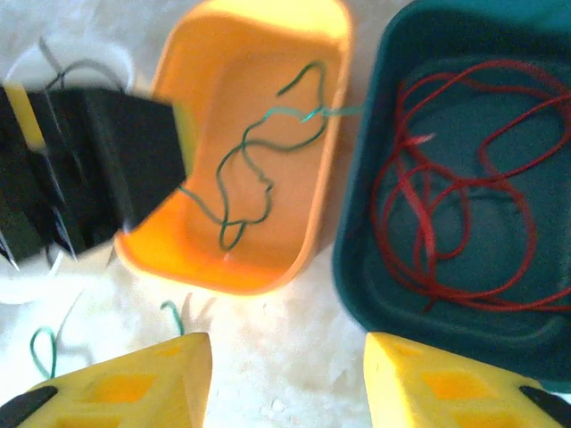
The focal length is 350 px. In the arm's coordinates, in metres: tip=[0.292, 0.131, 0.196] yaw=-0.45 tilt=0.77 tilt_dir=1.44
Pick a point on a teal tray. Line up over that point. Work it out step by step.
Teal tray: at (375, 267)
Spot straight below the gripper: (359, 327)
Error right in the image: about 0.015 m
Error up in the image: about 0.044 m
Image right, in the arm's axes = (cos(yaw), sin(yaw)) = (cos(-0.45), sin(-0.45)) = (0.900, -0.435)
Image up, in the arm's axes = (-sin(yaw), cos(yaw)) = (0.435, 0.900)
Move = error right * image right + error up * image up = 0.015 * (0.900, -0.435) + 0.044 * (0.435, 0.900) = (0.033, 0.033) m
Target = tip + move = (0.292, 0.131) + (0.033, 0.033) = (0.325, 0.164) m
Distance to move = sqrt(0.033^2 + 0.033^2) = 0.047 m
Already lined up (within 0.02 m)? 0.047 >= 0.02, so no
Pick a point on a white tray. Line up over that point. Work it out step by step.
White tray: at (22, 290)
Spot straight below the gripper: (359, 327)
Error right in the image: about -0.280 m
Error up in the image: about 0.031 m
Image right, in the arm's axes = (cos(yaw), sin(yaw)) = (cos(-0.45), sin(-0.45)) = (0.900, -0.435)
Image up, in the arm's axes = (-sin(yaw), cos(yaw)) = (0.435, 0.900)
Move = error right * image right + error up * image up = -0.280 * (0.900, -0.435) + 0.031 * (0.435, 0.900) = (-0.239, 0.150) m
Target = tip + move = (0.292, 0.131) + (-0.239, 0.150) = (0.053, 0.281) m
Distance to move = sqrt((-0.239)^2 + 0.150^2) = 0.282 m
Already lined up (within 0.02 m)? 0.282 >= 0.02, so no
